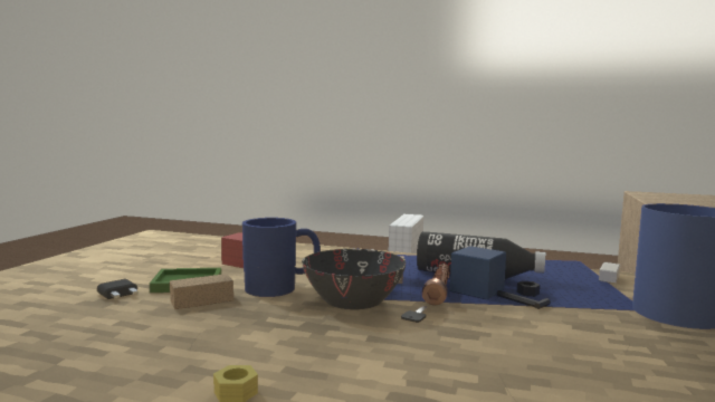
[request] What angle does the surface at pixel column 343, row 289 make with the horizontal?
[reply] 63 deg
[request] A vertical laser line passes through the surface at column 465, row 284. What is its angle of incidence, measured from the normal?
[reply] 90 deg
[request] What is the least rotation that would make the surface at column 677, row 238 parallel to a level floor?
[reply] 90 deg
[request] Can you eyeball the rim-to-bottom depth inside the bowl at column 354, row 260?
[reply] 1.9 inches
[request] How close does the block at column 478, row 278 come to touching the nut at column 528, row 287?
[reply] 0.7 inches
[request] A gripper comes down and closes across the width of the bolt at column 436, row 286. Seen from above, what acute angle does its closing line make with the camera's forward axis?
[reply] 74 deg
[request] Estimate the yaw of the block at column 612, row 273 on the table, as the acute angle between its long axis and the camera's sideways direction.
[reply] 58 deg
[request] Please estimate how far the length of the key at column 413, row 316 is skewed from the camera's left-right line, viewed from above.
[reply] 59 deg
